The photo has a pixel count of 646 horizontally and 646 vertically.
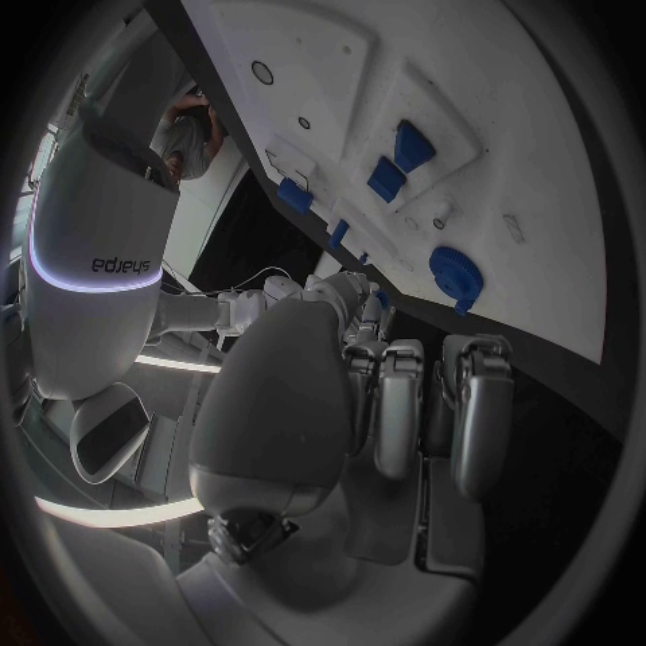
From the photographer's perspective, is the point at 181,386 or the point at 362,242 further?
the point at 181,386

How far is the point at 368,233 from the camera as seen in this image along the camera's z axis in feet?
0.778

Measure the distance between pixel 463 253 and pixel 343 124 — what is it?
0.136 m

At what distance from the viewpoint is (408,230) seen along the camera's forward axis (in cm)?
18.4

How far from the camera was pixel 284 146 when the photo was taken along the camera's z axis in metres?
0.182

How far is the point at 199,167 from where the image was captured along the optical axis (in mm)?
1034

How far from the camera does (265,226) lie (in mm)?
1413

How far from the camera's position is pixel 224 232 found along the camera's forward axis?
1317mm

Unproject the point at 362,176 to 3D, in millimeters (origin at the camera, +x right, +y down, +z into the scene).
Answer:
(34, -108, 144)

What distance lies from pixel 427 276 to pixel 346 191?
149mm

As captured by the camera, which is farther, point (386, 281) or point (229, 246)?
point (229, 246)

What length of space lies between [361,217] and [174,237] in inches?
68.32

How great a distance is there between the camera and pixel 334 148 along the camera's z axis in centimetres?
13.3

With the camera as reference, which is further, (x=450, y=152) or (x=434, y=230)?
(x=434, y=230)

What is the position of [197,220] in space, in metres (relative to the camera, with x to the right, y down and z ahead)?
(-1.104, -0.716, 1.236)

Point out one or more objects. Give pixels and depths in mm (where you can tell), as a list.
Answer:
- gear (456,273): 148 mm
- board (539,162)

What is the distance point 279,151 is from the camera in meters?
0.183

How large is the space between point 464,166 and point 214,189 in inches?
70.03
